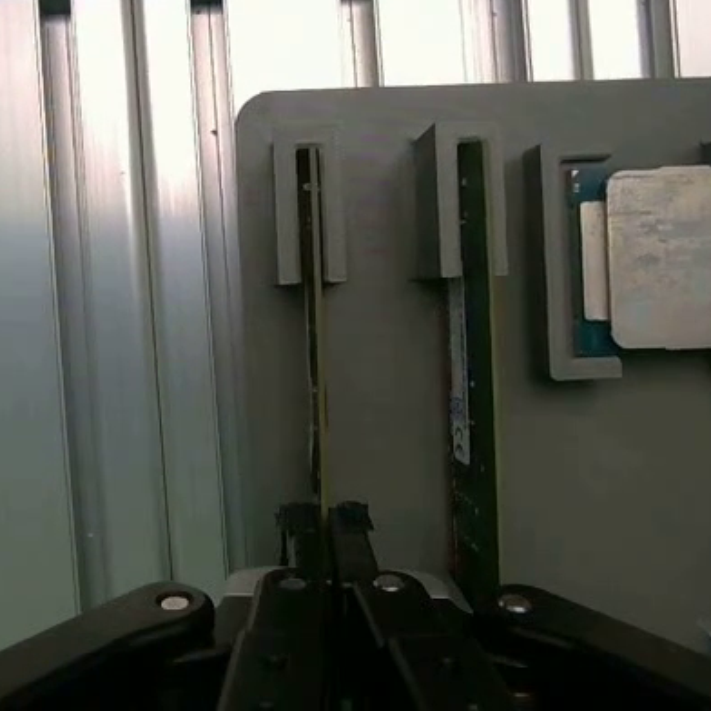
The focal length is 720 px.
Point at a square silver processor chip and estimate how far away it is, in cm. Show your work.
Pixel: (695, 231)
Edge pixels: (692, 167), (696, 347)
Apparent size = √((696 - 692)² + (347 - 167)²) = 180 px
Real size ≈ 4.3 cm
Depth = focal length · real size / apparent size = 720 · 4.3 / 180 = 17.2 cm
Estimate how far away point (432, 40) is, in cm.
18.9
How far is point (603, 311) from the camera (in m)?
0.169
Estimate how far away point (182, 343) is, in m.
0.188
